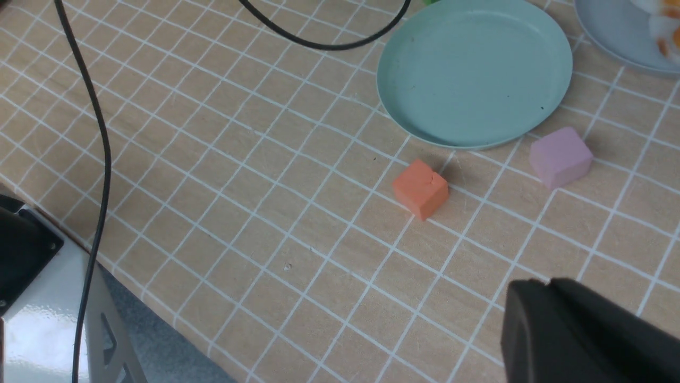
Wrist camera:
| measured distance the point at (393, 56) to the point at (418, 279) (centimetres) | 24.5 |
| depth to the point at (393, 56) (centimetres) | 52.0 |
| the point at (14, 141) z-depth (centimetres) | 61.5 |
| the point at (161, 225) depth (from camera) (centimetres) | 51.0 |
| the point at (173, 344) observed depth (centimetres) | 120.8 |
